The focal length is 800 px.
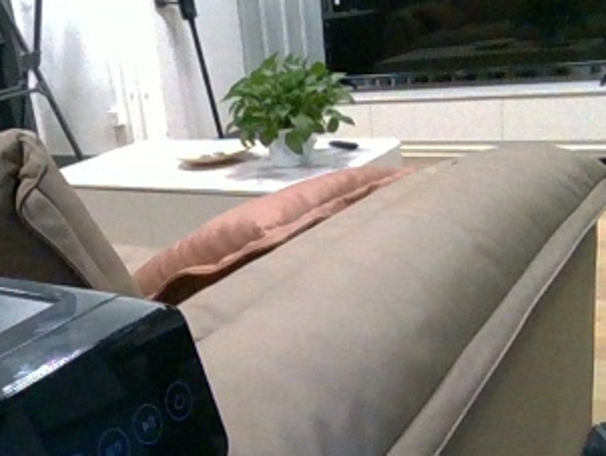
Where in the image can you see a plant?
(287, 105)

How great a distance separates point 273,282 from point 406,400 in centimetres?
20.3

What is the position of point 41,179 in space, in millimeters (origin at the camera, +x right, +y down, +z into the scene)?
(-250, -47, 745)

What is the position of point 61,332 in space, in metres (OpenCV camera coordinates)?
(-0.109, 0.047, 0.348)

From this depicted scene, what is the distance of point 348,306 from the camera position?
744 mm

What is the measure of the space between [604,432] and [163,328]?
11.06 inches

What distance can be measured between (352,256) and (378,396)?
22.3 centimetres

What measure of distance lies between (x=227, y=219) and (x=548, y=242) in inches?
18.87

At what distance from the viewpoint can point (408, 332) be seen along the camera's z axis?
732 millimetres

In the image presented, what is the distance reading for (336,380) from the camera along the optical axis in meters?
0.629

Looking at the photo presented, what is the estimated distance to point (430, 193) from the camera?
1.001m

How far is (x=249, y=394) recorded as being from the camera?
1.883 feet

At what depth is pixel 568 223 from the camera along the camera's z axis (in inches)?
43.09

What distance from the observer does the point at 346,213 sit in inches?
40.24

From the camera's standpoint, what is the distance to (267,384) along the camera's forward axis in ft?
1.957
